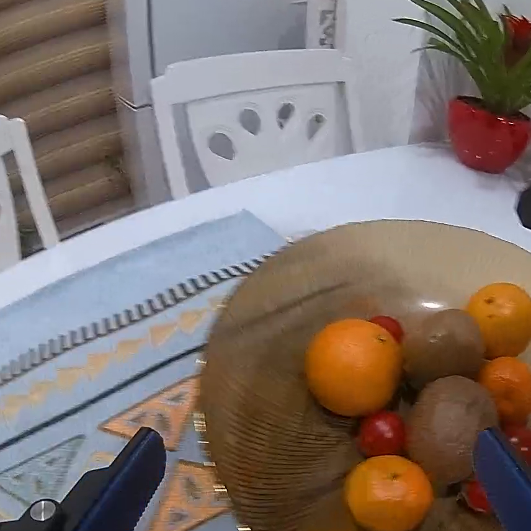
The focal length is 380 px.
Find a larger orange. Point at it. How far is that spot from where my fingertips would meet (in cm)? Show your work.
Where the fingertips would meet: at (317, 423), depth ≈ 13.1 cm
Larger orange: at (353, 361), depth ≈ 20.8 cm
Ahead = object depth − fingertip depth = 20.8 − 13.1 = 7.7 cm
Right of the fingertips ≈ 2.0 cm
Down from the fingertips ≈ -1.4 cm
Distance = √(ahead² + right² + down²) = √(7.7² + 2.0² + (-1.4)²) = 8.1 cm
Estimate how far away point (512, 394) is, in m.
0.211
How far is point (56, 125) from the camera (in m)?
1.107
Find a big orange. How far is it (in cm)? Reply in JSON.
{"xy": [502, 308], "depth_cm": 23.4}
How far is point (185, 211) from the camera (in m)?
0.433
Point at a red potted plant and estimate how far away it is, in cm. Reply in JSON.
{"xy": [522, 64], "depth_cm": 41.5}
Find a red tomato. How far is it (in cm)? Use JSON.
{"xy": [381, 431], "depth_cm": 20.7}
